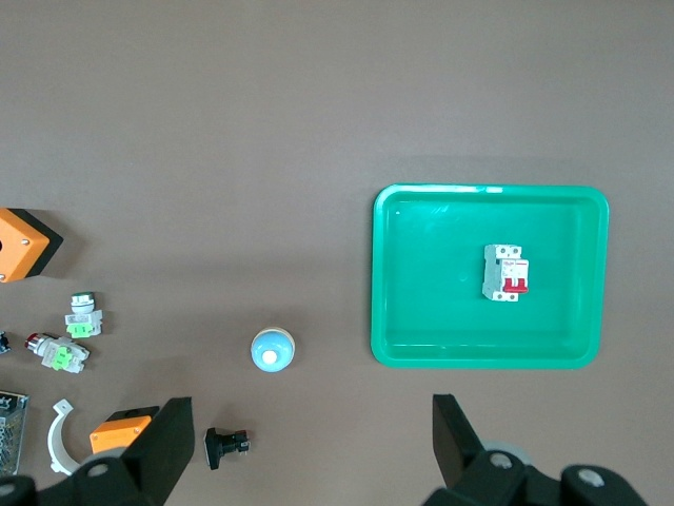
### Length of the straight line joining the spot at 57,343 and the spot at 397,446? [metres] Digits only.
0.53

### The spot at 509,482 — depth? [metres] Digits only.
0.10

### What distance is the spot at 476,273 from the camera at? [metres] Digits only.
0.61

